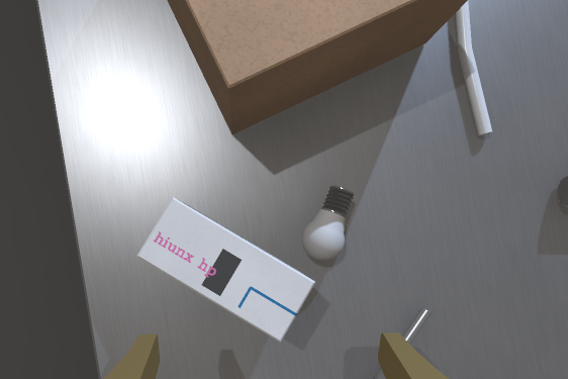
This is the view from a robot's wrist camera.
Query: From the jaws, how far left or right is the bulb at pixel [327, 225]?
(A) right by 3.4 centimeters
(B) left by 3.4 centimeters
Result: A
Query: In image terms, is the surface at [533, 200] left of the end effector?
(A) Yes
(B) No
Result: B
Query: Along the gripper's pointing direction, how far is the fingertip plane from the surface at [533, 200]?
(A) 2.9 centimeters
(B) 5.2 centimeters
(C) 9.3 centimeters
Result: C
Query: aim check on the surface at [208, 296], tolerance 1.3 centimeters
(A) No
(B) Yes
Result: A
Query: left or right for the box at pixel [226, 269]
(A) left
(B) right
Result: A
